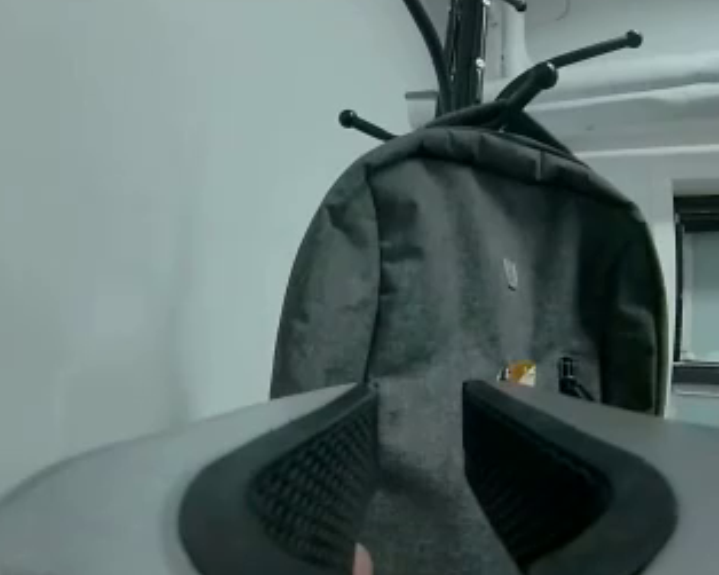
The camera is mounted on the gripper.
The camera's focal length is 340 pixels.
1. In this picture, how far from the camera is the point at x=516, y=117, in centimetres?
24.5 cm
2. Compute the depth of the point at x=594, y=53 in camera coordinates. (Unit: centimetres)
26.5 cm
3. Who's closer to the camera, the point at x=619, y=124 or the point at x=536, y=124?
the point at x=536, y=124
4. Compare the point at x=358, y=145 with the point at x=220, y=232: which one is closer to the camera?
the point at x=220, y=232
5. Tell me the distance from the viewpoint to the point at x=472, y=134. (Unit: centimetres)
21.6 cm
